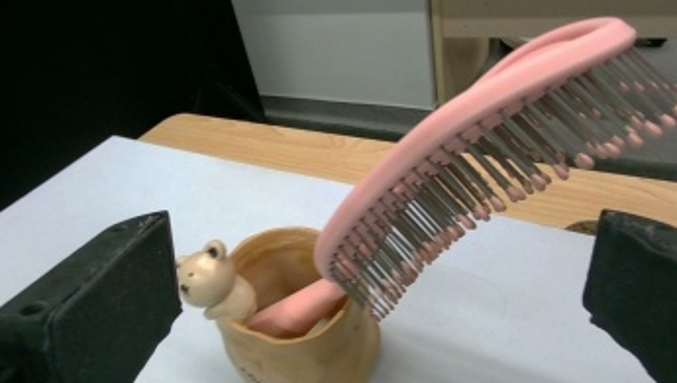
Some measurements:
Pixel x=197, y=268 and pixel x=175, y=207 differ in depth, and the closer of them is pixel x=197, y=268.
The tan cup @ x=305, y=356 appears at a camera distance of 7.2 in.
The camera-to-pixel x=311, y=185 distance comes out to 15.3 in.
